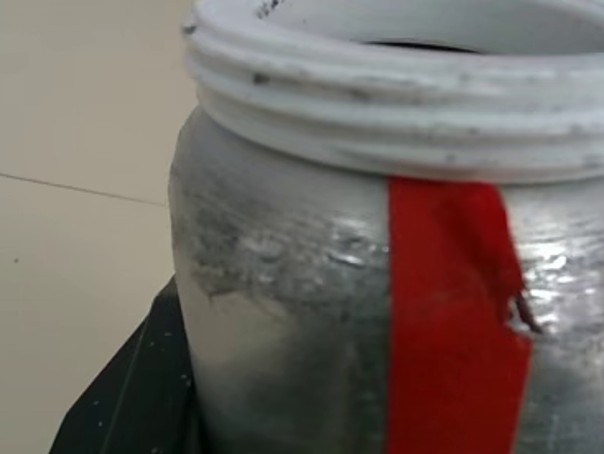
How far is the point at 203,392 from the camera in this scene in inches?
2.44

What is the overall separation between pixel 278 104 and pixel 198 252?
0.051 ft

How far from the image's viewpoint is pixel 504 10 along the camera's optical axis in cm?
6.9

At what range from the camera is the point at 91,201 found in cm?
20.1

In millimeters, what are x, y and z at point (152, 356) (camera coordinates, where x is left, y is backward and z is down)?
(16, -69, 14)

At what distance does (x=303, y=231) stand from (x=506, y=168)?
0.67 inches

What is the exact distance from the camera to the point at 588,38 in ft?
0.213

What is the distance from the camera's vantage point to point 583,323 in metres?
0.054

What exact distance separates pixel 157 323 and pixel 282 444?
0.078ft

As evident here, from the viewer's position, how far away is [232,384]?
5.8 centimetres

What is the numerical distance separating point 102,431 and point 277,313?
0.022 meters

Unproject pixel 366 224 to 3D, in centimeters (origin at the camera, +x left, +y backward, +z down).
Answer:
(-0.5, -5.3, 0.0)

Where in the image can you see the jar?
(432,319)

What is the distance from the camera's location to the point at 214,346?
0.192ft

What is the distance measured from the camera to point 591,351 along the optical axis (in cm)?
5.4
